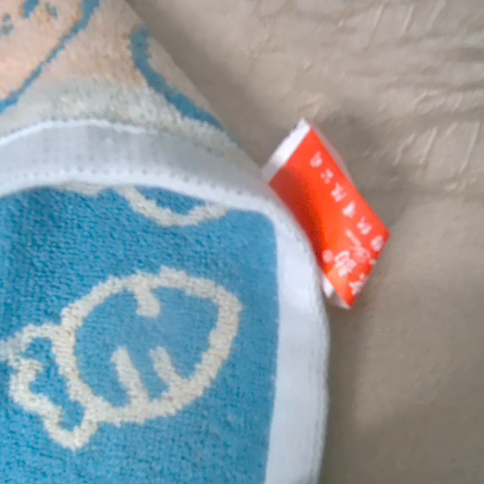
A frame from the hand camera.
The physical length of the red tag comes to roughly three centimetres.
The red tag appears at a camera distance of ten centimetres.
